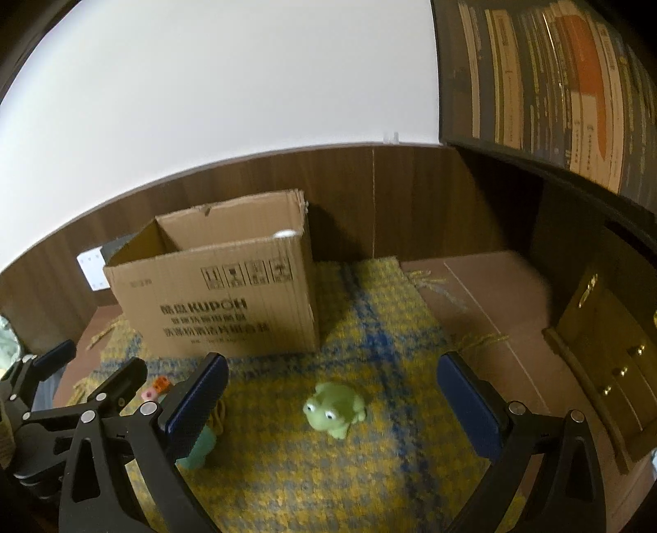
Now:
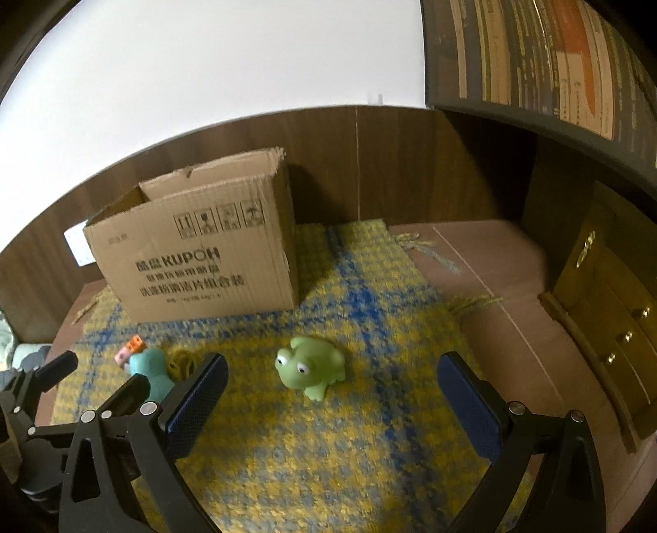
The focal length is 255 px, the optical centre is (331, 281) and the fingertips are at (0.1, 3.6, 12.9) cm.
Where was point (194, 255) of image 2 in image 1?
[221, 304]
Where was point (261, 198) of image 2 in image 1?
[289, 256]
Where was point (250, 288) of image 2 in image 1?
[275, 334]
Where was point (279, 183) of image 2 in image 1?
[304, 237]
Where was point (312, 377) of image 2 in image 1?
[338, 422]
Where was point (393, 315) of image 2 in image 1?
[408, 358]
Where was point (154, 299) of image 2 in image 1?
[178, 339]
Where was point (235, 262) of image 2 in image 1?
[262, 312]
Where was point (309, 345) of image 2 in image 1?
[333, 391]
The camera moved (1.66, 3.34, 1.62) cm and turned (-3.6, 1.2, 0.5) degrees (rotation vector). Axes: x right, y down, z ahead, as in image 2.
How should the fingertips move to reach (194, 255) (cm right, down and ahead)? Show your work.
In image 1: (221, 304)
Lens distortion: too large to triangulate
Depth by eye ≈ 21.1 cm
Right of the camera ≈ -12.8 cm
Down from the camera ≈ -2.4 cm
Offset = (right, down, depth) - fingertips = (-12.8, -2.4, 21.1) - (0.1, 3.6, 12.9) = (-12.9, -6.0, 8.2) cm
Between the fingers? no
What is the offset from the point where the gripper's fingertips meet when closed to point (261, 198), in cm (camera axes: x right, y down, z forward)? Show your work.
In image 1: (289, 256)
Lens distortion: too large to triangulate
Depth by eye ≈ 18.8 cm
Right of the camera ≈ -5.6 cm
Down from the camera ≈ -6.6 cm
Offset = (right, down, depth) - fingertips = (-5.6, -6.6, 18.8) - (0.1, 3.6, 12.9) = (-5.7, -10.2, 5.9) cm
Between the fingers? no
